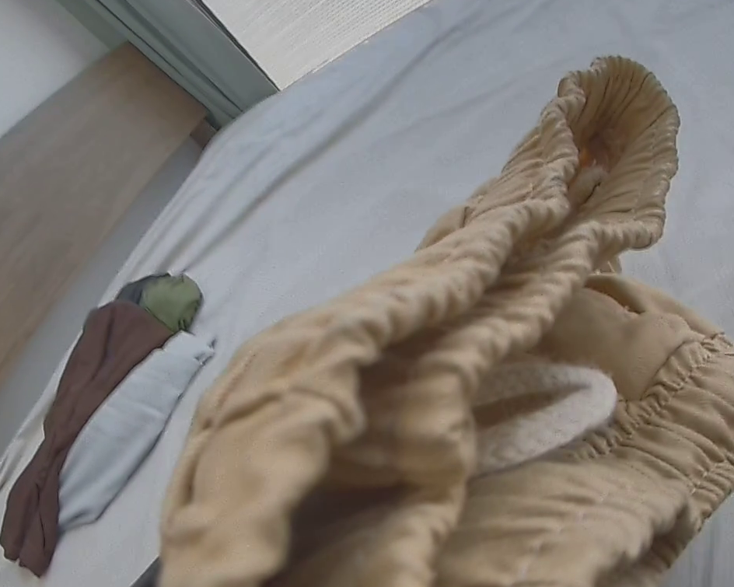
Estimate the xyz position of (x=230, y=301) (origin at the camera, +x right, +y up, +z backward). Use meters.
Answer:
(-0.169, -0.010, -0.483)

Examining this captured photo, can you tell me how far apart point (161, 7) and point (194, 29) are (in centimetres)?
12.6

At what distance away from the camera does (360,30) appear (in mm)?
1073

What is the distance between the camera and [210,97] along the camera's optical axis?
1.216 meters

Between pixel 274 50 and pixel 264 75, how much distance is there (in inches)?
3.66

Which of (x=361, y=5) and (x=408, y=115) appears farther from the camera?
(x=361, y=5)

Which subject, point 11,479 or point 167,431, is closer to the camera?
point 167,431

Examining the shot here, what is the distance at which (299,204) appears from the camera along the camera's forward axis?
20.95 inches

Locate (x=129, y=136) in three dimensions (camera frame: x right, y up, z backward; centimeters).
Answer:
(-70.7, 48.1, -102.8)

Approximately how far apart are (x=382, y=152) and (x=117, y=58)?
1147 millimetres

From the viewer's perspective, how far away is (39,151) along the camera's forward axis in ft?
2.619

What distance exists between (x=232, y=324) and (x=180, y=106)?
111.5 centimetres

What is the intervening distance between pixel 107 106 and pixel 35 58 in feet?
0.987

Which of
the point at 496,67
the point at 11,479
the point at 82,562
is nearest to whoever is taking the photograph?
the point at 82,562

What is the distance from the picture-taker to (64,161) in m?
0.855

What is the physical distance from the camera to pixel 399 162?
44.8 cm

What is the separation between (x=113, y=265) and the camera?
36.96 inches

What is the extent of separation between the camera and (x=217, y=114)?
1269 mm

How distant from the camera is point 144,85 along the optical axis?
109.3 centimetres

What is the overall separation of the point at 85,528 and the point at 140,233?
34.50 inches

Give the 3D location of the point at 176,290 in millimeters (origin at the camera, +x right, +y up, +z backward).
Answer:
(-254, 3, -502)

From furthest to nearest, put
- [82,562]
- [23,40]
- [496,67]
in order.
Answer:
1. [23,40]
2. [496,67]
3. [82,562]
